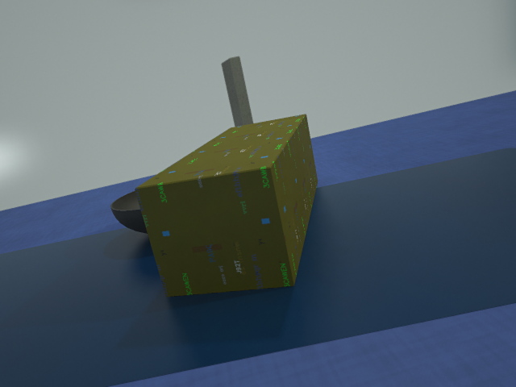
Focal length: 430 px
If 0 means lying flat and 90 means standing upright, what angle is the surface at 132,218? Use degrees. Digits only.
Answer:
78
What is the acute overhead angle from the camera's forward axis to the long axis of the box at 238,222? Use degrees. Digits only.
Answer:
15
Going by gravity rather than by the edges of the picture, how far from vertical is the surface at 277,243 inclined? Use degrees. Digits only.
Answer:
0
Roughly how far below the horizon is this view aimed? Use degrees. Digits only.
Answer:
15
